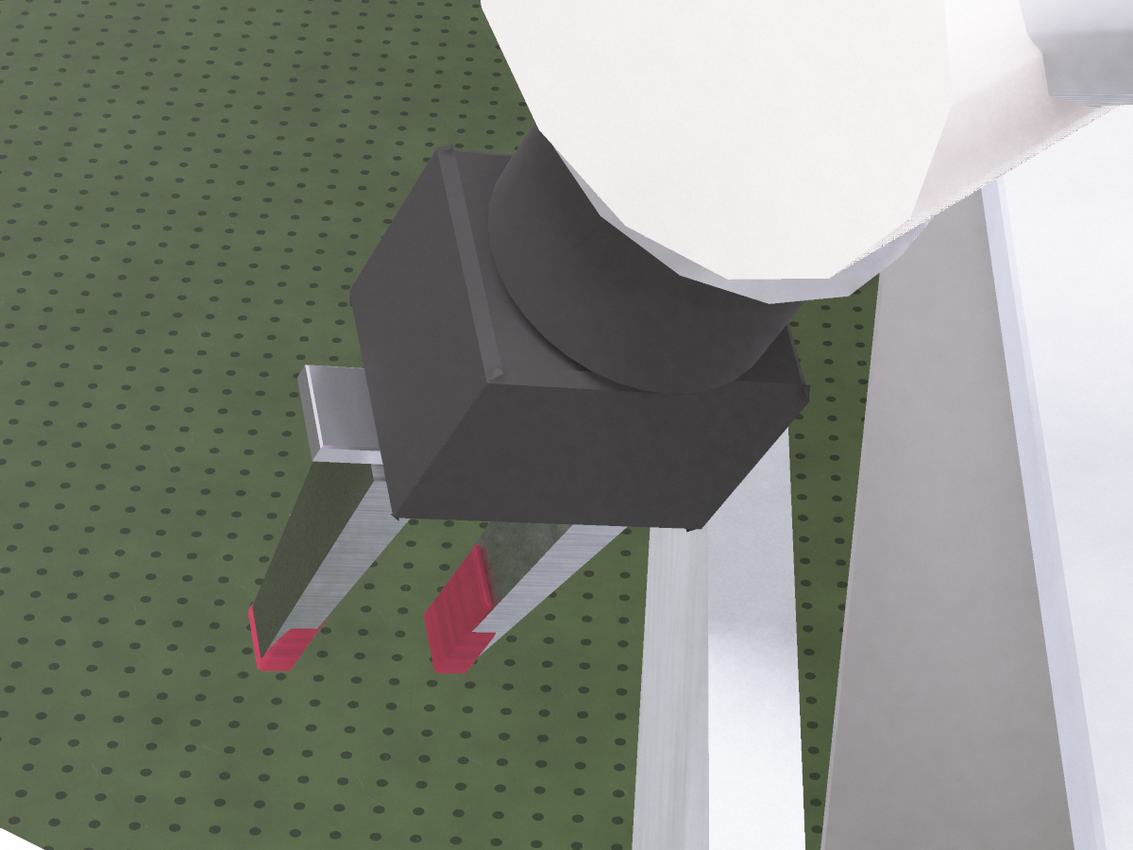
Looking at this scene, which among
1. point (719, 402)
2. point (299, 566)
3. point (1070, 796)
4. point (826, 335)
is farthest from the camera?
point (826, 335)

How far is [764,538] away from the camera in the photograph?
0.749 metres

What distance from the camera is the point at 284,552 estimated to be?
706 millimetres

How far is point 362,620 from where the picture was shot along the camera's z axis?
2.165 m

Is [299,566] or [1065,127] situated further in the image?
[299,566]

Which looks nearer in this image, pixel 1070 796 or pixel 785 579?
pixel 785 579

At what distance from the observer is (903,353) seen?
1.449m

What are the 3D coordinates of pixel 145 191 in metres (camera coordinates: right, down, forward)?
(-0.345, -0.192, 2.614)

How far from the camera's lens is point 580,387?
605 mm

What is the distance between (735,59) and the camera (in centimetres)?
50.3

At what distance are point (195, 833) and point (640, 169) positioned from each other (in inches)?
59.40

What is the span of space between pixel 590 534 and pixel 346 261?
1861mm

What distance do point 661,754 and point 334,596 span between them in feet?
1.408

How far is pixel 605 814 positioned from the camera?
6.606 ft

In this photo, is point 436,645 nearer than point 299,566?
No

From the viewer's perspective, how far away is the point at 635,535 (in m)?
2.252

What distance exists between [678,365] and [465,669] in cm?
16.7

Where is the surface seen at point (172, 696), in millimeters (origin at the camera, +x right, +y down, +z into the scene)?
(-259, 179, 2095)

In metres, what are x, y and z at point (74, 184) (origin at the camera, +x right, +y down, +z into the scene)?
(-0.405, -0.198, 2.619)

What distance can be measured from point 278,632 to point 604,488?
0.345 ft

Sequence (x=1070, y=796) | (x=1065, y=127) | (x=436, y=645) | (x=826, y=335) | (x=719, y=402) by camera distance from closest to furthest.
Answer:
(x=1065, y=127)
(x=719, y=402)
(x=436, y=645)
(x=1070, y=796)
(x=826, y=335)

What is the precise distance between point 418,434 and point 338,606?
156.2 centimetres

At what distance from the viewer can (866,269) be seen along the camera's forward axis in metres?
0.570
